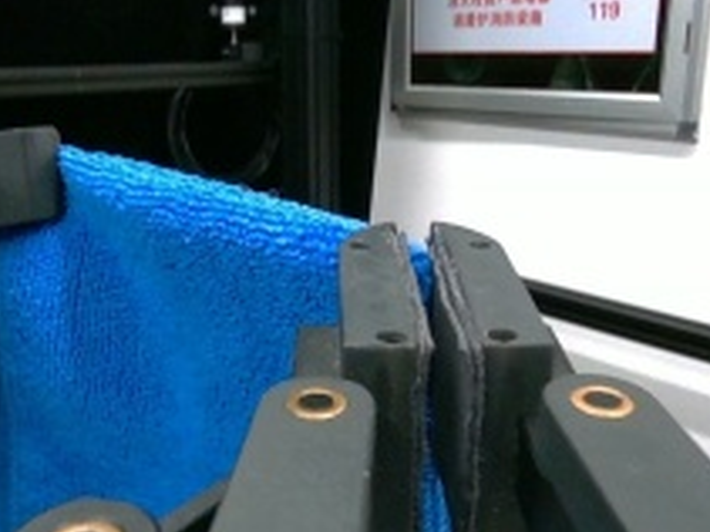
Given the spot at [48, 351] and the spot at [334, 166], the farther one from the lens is the spot at [334, 166].
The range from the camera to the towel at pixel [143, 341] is 18 cm.
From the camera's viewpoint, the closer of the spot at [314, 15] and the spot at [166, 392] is the spot at [166, 392].
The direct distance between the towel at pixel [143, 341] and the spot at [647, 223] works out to 118 cm.
